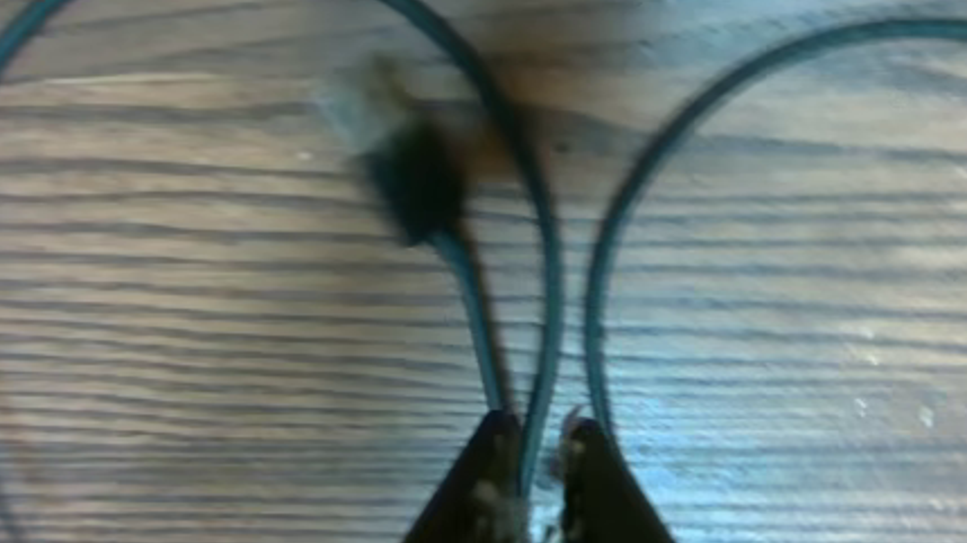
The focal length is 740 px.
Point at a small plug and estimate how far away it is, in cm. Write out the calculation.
Position in the image: (377, 120)
Edges: (348, 70), (450, 229)
Apparent size = √((450 − 348)² + (229 − 70)²) = 189 px
Real size ≈ 3.3 cm
Depth = focal length × real size / apparent size = 740 × 3.3 / 189 = 12.9 cm
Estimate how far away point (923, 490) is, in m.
0.142
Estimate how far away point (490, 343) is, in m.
0.138
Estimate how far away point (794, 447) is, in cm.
14.1
